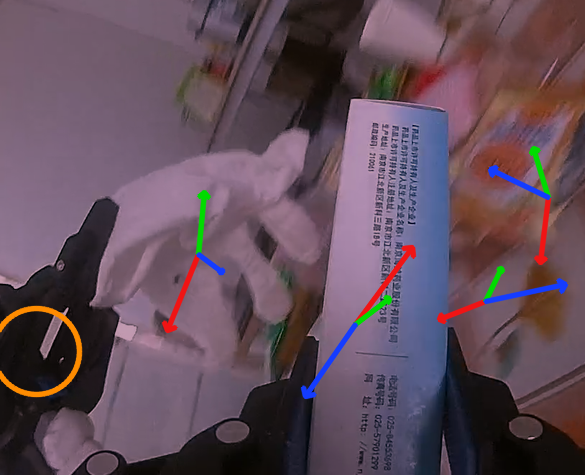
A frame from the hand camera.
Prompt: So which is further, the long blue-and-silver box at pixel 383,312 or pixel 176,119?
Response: pixel 176,119

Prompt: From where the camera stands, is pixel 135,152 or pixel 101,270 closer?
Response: pixel 101,270

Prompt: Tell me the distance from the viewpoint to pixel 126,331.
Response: 6.8 ft

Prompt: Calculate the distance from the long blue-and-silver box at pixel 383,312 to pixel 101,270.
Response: 0.5 ft

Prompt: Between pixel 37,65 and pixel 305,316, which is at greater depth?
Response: pixel 37,65

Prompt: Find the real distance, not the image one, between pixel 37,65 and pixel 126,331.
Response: 5.6 ft

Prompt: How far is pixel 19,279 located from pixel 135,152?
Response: 2.9 ft

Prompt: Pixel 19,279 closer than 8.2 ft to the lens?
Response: yes

